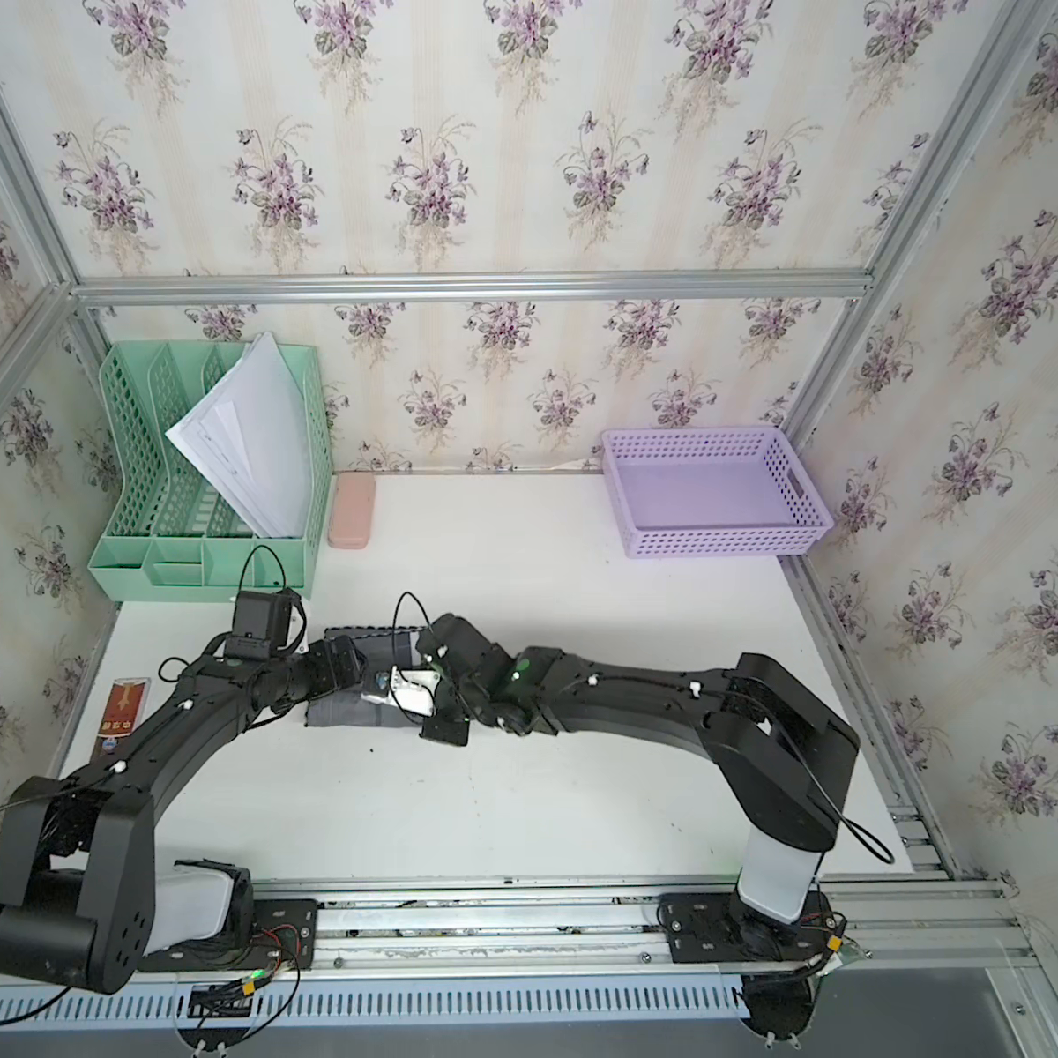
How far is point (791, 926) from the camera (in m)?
0.626
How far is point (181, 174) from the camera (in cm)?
86.4
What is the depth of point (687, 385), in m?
1.149
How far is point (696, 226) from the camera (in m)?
0.938
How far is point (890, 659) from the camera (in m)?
0.976
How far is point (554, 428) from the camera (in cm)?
120.9
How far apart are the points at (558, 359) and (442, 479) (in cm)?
30.9
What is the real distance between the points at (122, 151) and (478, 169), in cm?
46.8
